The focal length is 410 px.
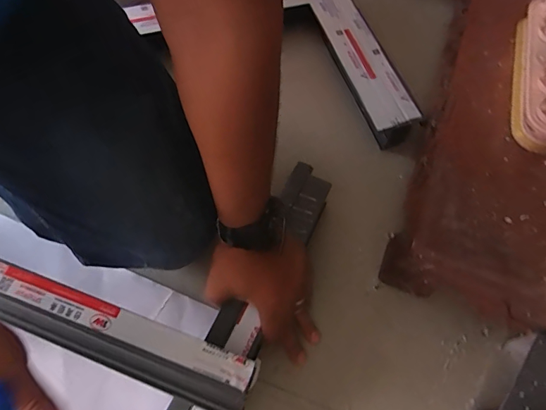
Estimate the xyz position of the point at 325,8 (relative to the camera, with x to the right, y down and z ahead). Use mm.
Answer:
(87, -332, 669)

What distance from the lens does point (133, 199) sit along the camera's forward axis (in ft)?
1.291

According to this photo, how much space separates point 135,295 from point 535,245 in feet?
1.536

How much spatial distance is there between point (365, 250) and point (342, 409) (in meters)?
0.182

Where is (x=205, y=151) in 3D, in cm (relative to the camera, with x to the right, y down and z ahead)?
(-5.8, -4.7, 34.6)

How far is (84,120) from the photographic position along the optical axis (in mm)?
352

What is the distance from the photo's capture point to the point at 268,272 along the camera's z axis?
0.425m

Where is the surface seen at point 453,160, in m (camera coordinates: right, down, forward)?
(0.227, -0.058, 0.527)

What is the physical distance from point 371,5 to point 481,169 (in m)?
0.448

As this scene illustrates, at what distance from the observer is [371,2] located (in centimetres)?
78.2

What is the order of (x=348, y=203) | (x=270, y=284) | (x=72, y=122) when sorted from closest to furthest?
(x=72, y=122) < (x=270, y=284) < (x=348, y=203)

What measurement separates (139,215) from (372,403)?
0.321 metres

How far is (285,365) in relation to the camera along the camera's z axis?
1.589 ft

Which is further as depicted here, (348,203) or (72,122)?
(348,203)

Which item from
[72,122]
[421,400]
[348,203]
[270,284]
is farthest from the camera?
[348,203]

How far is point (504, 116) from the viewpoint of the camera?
50.3cm

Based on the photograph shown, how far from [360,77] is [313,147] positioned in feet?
0.431

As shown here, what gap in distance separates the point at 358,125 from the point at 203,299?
0.347m

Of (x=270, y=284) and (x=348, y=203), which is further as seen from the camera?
(x=348, y=203)

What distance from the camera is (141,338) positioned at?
0.381m

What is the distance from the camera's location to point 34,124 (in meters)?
0.341

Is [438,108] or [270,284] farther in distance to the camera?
[438,108]

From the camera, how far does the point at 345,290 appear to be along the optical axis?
526mm
